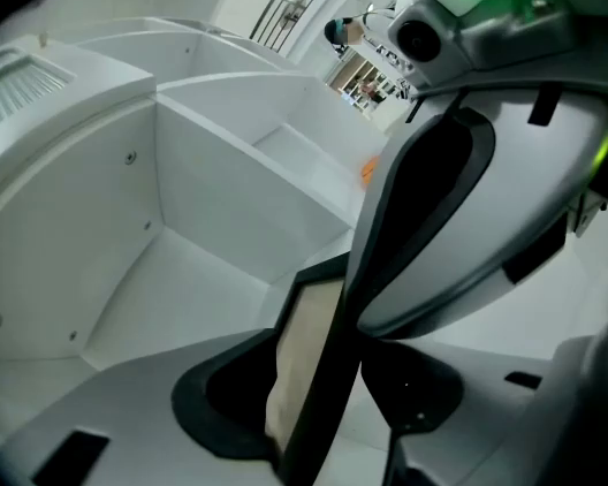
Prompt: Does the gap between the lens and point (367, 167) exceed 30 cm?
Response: Yes.

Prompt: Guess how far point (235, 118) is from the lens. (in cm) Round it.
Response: ~31 cm.

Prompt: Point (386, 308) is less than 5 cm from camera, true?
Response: No.

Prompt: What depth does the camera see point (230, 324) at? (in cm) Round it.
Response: ~28 cm.

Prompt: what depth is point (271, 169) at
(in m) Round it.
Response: ~0.15 m.

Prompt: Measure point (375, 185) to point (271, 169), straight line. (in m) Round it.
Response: ~0.09 m.

